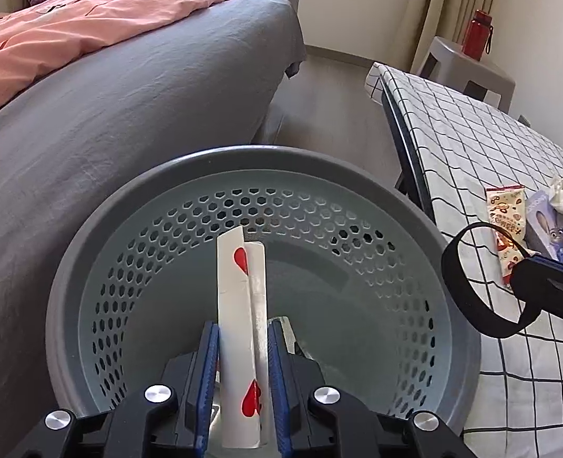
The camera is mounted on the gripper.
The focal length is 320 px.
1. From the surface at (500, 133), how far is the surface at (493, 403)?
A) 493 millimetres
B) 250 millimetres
A) 493 millimetres
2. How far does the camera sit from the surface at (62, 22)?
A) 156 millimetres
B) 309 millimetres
B) 309 millimetres
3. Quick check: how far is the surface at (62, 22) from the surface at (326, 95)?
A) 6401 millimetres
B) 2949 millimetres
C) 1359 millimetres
C) 1359 millimetres
